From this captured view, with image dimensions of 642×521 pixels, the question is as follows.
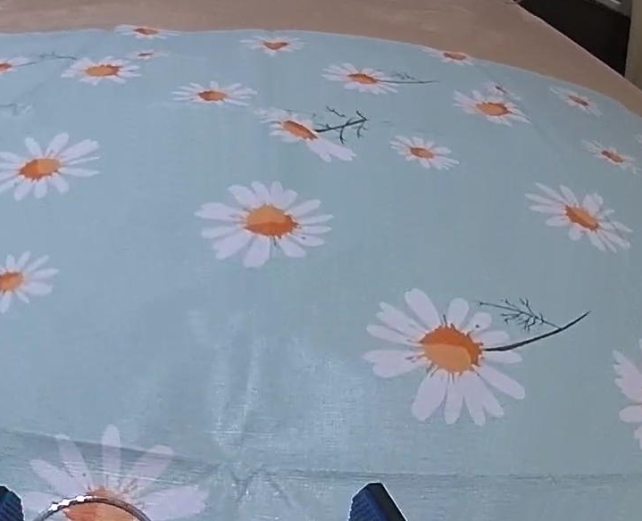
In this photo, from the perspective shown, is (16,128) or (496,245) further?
(16,128)

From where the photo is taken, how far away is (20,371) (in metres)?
0.163

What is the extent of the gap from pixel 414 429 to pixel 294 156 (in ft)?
0.570

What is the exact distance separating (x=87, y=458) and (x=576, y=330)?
0.197m

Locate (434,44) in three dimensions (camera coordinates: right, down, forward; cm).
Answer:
(13.1, -23.3, 55.5)

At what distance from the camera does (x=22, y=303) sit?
188mm

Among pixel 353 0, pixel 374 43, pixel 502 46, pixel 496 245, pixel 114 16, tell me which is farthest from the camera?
pixel 353 0

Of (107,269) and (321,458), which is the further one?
(107,269)

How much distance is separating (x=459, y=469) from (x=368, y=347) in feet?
0.180

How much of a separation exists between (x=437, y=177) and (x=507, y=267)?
77 millimetres

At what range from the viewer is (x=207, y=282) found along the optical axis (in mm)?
209

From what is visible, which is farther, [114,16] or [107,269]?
[114,16]

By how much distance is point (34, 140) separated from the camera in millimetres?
287

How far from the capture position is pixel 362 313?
0.207 metres

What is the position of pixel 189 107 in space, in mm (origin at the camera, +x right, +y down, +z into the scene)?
(-79, -100, 337)

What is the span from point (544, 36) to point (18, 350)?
890 mm

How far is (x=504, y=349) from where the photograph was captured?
7.98 inches

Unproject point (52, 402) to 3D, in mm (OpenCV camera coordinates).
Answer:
(-85, 45, 156)

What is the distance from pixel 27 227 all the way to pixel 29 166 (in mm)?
60

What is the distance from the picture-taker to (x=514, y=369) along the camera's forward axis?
19.5 cm

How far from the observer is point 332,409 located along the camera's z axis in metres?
0.171

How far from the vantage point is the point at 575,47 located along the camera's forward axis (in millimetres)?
811

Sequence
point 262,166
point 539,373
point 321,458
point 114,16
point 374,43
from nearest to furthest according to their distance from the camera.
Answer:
point 321,458 < point 539,373 < point 262,166 < point 374,43 < point 114,16
